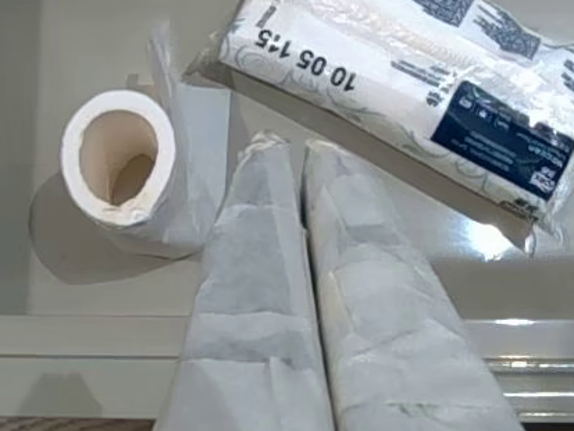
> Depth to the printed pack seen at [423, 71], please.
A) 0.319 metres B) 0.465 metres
B
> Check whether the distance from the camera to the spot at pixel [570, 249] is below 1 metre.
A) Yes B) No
A
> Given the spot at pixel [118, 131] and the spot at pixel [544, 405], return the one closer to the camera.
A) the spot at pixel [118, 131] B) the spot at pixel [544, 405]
B
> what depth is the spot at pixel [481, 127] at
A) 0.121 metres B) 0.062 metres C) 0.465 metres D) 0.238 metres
C
